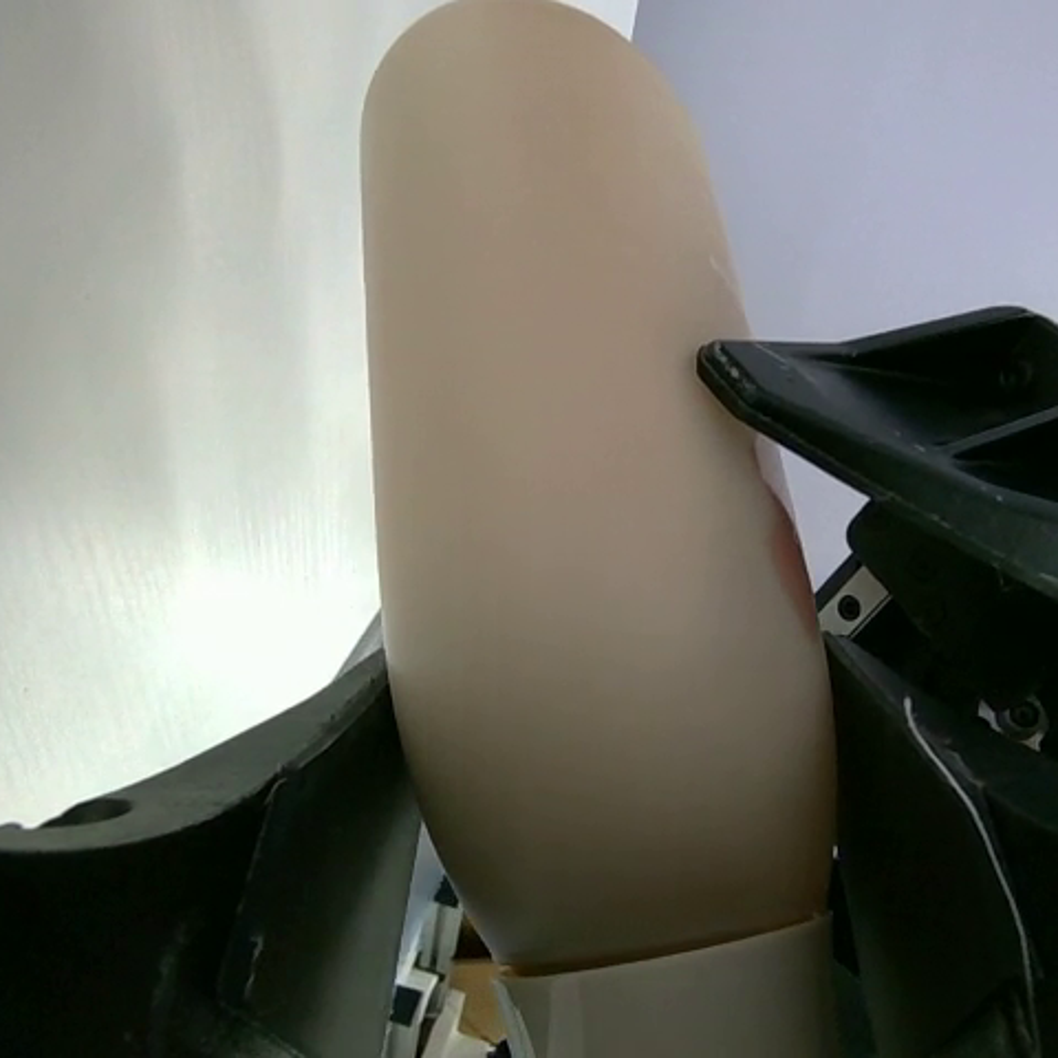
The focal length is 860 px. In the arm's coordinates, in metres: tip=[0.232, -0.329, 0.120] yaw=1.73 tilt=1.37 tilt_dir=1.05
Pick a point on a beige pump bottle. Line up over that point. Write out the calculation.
Beige pump bottle: pixel (574, 552)
Spot straight below the gripper: (39, 481)
Gap right in the image ≈ 0.013 m
Gap up in the image ≈ 0.042 m, after correcting for the viewing angle (in raw pixels, the point is below the landing spot)
Image right, in the arm's axes = (cos(yaw), sin(yaw)) = (cos(1.73), sin(1.73)) = (-0.159, 0.987)
Image up, in the arm's axes = (-sin(yaw), cos(yaw)) = (-0.987, -0.159)
Move = gap right × image right + gap up × image up = 0.013 × (-0.159, 0.987) + 0.042 × (-0.987, -0.159) = (-0.044, 0.006) m
Target = tip + move = (0.232, -0.329) + (-0.044, 0.006) = (0.188, -0.323) m
Distance to move = √((-0.044)² + 0.006²) = 0.044 m
Lined up before the move (within 0.02 m)? 0.044 ≥ 0.02, so no
